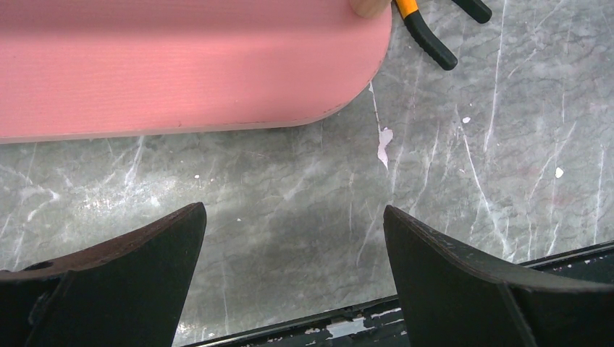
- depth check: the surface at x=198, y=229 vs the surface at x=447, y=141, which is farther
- The surface at x=447, y=141.
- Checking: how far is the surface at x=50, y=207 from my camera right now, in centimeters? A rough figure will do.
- 21 centimeters.
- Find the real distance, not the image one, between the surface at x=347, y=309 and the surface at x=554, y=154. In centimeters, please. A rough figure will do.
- 24 centimeters.
